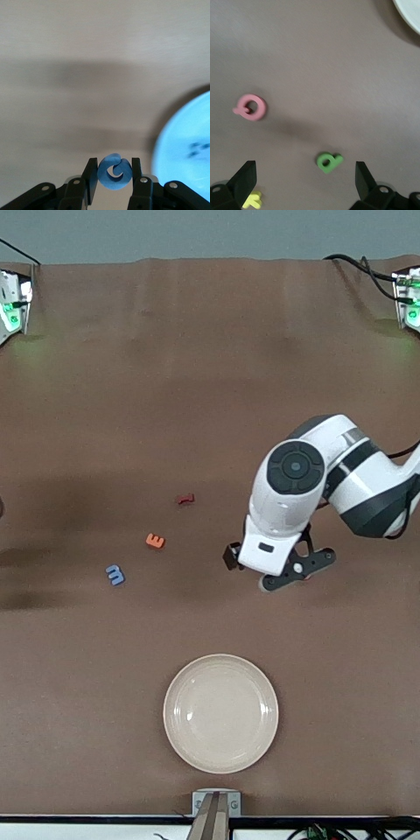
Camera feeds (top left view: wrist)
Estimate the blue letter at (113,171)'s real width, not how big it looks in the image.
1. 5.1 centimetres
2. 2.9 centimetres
2. 2.9 centimetres
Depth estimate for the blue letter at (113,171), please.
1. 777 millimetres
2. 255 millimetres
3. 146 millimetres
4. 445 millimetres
3. 146 millimetres
